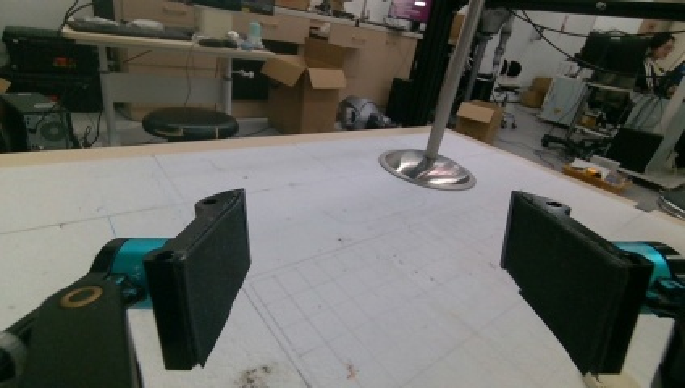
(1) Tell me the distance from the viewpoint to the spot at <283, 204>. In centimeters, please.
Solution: 37.5 cm
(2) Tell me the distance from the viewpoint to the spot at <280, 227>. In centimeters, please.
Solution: 33.6 cm
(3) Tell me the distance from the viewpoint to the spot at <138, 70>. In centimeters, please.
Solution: 201.7 cm
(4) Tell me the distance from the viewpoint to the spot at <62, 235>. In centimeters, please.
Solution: 27.7 cm
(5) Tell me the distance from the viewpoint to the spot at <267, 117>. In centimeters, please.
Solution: 276.8 cm
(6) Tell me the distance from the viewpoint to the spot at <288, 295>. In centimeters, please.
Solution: 25.7 cm
